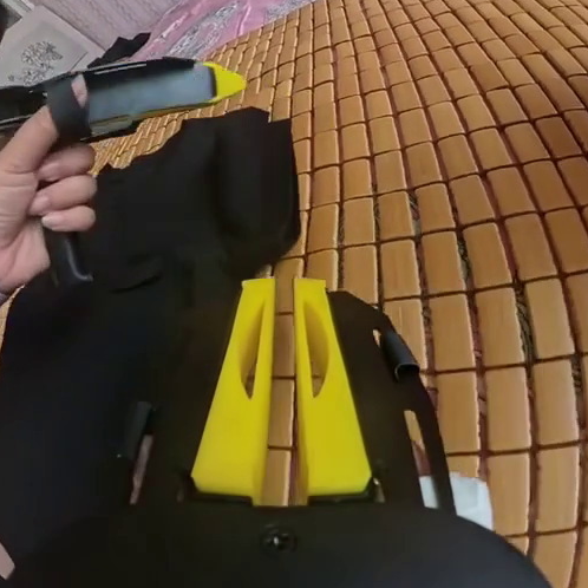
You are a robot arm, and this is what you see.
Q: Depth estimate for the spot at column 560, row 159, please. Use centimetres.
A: 14 cm.
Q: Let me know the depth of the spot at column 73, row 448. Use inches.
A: 9 in.
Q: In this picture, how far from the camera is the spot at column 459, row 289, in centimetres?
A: 14 cm.
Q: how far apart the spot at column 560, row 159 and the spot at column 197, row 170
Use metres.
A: 0.27 m.
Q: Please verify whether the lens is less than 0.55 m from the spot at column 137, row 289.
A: Yes.
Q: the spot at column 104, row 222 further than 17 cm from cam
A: Yes.
